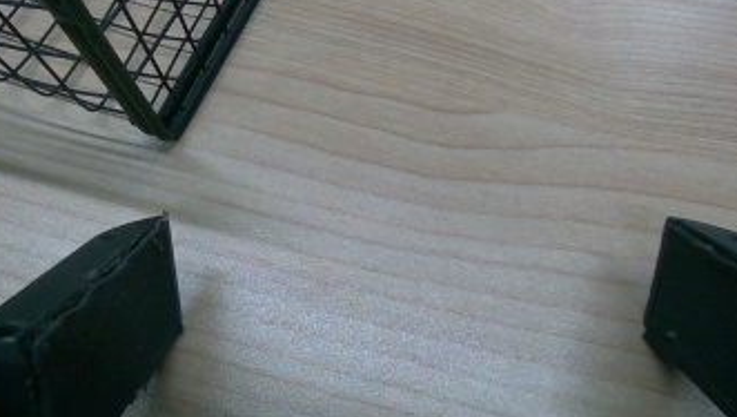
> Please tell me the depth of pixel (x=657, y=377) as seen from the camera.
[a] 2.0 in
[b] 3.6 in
b
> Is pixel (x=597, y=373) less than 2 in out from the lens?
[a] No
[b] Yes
a
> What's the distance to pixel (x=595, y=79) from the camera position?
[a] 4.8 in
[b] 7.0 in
a
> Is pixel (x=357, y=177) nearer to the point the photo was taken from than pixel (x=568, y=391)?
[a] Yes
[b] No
b
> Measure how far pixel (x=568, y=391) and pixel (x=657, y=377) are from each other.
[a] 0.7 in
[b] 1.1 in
a
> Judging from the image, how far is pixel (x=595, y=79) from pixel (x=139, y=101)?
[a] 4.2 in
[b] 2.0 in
a
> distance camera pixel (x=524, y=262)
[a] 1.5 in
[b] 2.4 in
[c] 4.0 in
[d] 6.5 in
c
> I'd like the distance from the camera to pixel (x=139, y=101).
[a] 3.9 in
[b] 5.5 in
a
